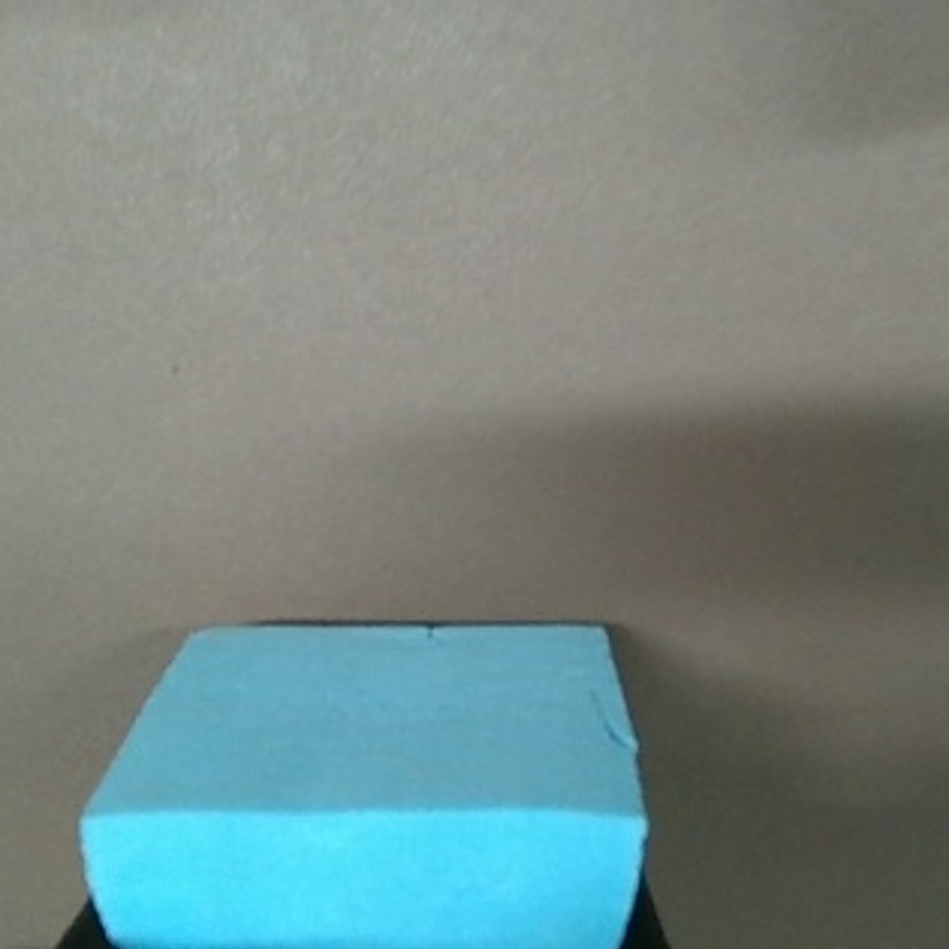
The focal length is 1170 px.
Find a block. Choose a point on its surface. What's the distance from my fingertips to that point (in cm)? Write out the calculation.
Where the fingertips would meet: at (388, 896), depth ≈ 16.4 cm
Block: at (369, 836), depth ≈ 12.1 cm
Forward = object depth - fingertip depth = 12.1 - 16.4 = -4.3 cm
Right of the fingertips ≈ 0.1 cm
Down from the fingertips ≈ -2.2 cm
Straight-line distance = √(forward² + right² + down²) = √((-4.3)² + 0.1² + (-2.2)²) = 4.8 cm
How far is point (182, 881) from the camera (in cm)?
12.3
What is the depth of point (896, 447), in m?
0.18
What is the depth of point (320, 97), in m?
0.18
